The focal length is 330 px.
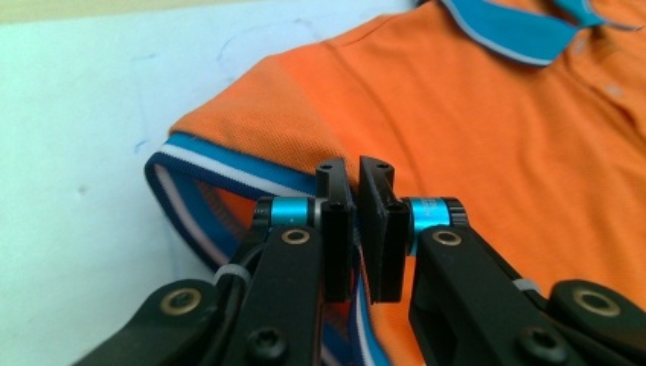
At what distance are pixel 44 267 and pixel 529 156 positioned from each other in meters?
0.255

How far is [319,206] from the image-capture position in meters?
0.089

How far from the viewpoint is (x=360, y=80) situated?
0.213m

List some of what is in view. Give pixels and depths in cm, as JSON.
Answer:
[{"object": "striped blue cuff", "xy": [189, 160], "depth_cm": 11.6}]

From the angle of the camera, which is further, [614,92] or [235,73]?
[614,92]

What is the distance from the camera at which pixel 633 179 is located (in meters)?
0.201

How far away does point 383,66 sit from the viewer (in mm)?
225

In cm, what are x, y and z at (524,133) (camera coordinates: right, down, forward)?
(12.9, -3.2, 21.0)

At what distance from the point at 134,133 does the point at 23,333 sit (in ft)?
0.323

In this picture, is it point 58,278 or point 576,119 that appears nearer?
point 58,278

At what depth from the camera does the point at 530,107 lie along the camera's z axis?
0.225 meters

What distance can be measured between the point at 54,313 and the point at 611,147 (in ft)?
1.037

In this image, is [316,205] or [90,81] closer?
[316,205]

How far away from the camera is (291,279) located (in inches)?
2.40

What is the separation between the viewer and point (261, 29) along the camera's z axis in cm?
23.4

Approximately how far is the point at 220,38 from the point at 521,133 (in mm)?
207

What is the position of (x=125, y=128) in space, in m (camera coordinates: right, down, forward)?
(-0.106, -0.029, 0.176)

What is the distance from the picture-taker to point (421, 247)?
0.242 feet
